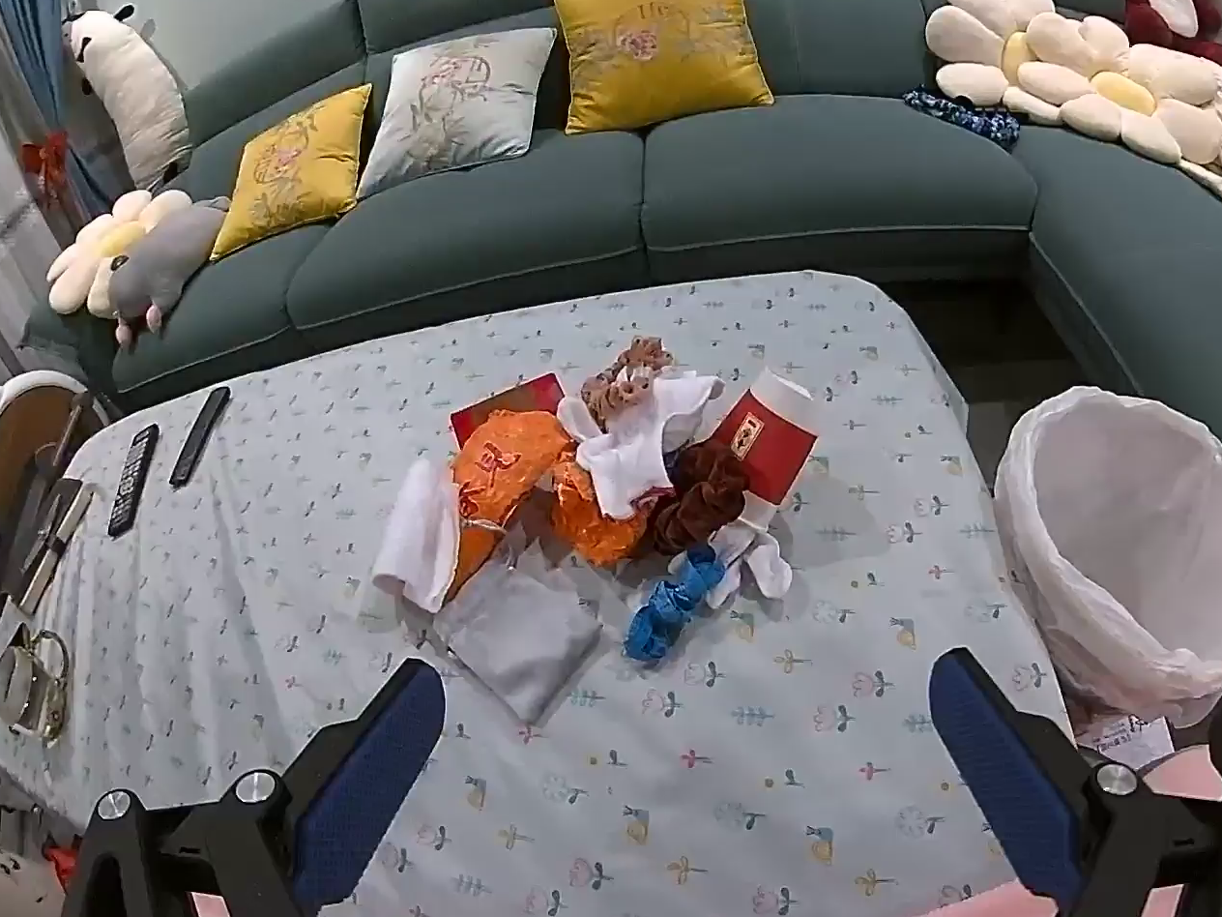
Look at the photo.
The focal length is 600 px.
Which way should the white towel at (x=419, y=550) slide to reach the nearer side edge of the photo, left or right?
left
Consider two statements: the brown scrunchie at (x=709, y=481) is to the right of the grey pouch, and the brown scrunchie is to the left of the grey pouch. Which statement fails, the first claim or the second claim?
the second claim
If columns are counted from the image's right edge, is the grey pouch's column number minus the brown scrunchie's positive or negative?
positive
